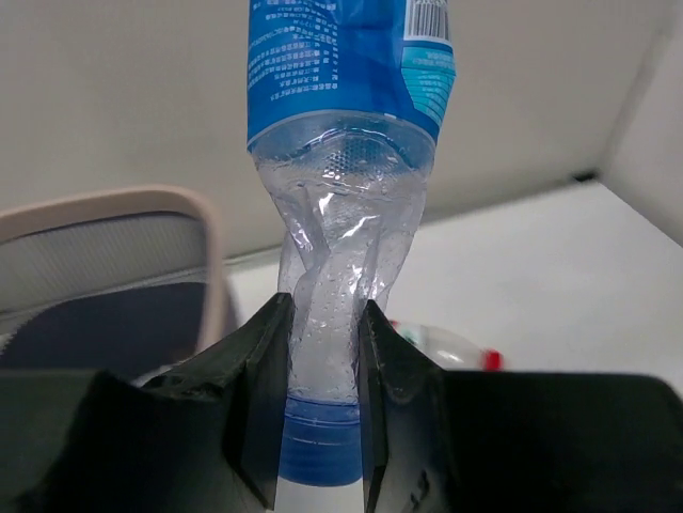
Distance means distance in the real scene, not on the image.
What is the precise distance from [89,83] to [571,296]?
70.8 centimetres

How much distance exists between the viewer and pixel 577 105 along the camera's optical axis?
71.8 centimetres

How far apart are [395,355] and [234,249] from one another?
0.67 m

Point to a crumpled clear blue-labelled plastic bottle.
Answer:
(342, 64)

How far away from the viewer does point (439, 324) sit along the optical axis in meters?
0.61

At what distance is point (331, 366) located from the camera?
0.13 metres

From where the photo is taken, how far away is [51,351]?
0.43 m

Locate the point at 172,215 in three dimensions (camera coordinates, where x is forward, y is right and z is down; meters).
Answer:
(0.367, -0.149, -0.040)

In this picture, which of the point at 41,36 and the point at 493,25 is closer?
the point at 41,36

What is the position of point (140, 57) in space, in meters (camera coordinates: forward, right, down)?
(0.483, -0.234, -0.236)

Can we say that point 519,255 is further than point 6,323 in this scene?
Yes

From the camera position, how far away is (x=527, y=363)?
1.820 feet

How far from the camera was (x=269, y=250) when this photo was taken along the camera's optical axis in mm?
725

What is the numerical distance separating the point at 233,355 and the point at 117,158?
570 millimetres

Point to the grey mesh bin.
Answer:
[107, 204]

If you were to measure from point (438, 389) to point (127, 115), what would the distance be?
593mm

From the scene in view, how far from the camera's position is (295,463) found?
129 mm

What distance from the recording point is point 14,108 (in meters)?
0.48

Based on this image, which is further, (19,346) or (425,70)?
(19,346)
